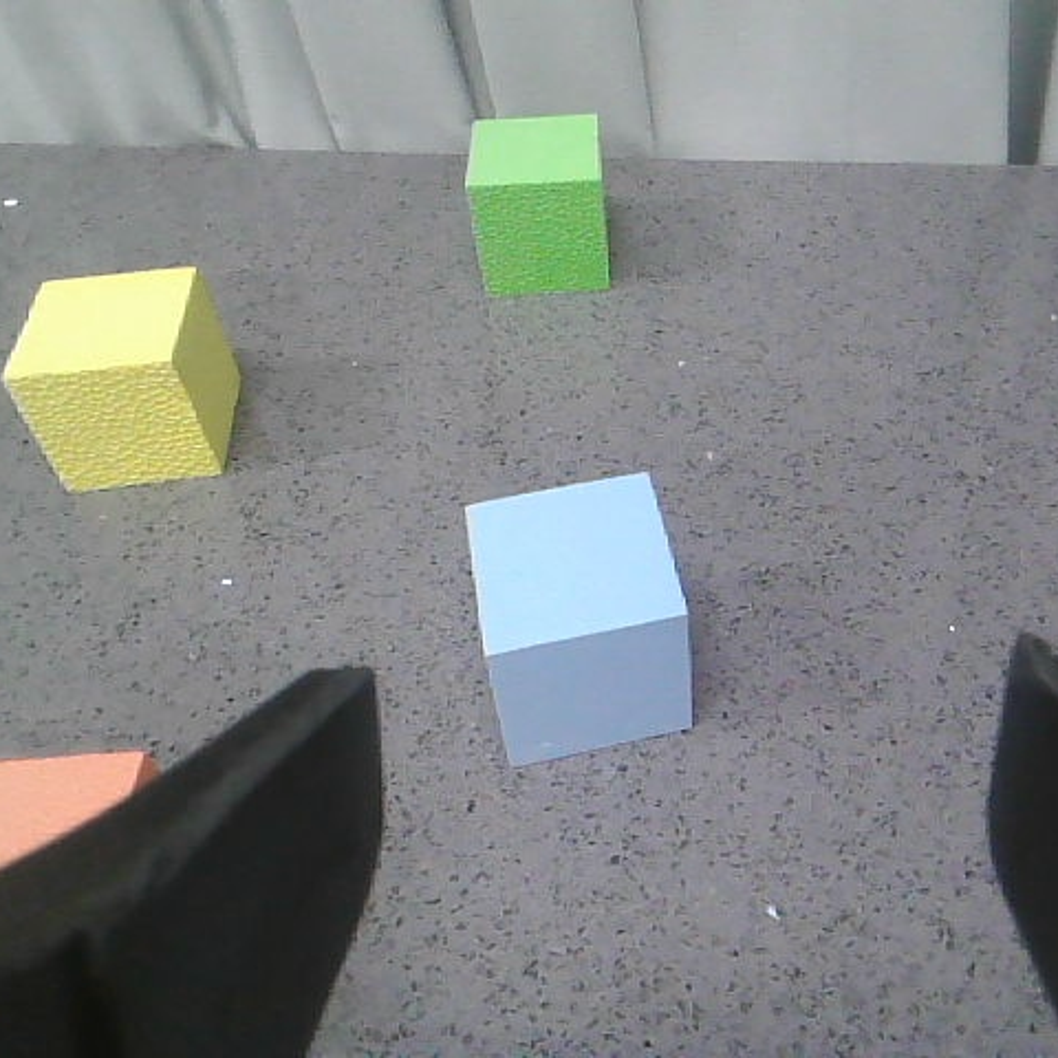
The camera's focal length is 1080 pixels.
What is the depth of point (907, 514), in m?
0.421
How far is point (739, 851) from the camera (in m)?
0.326
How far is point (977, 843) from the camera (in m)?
0.326
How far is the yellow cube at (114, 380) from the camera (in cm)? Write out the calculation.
Actual size ≈ 9.0 cm
Edges: (11, 392), (236, 367)
Size in the image = √((236 − 11)² + (392 − 367)²) = 226 px
Distance = focal length × actual size ÷ size in the image = 1080 × 9.0 ÷ 226 = 43.0 cm
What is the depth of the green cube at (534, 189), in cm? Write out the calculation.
Actual size ≈ 8.3 cm
Edges: (530, 119), (542, 292)
Size in the image = √((542 − 530)² + (292 − 119)²) = 173 px
Distance = focal length × actual size ÷ size in the image = 1080 × 8.3 ÷ 173 = 51.8 cm
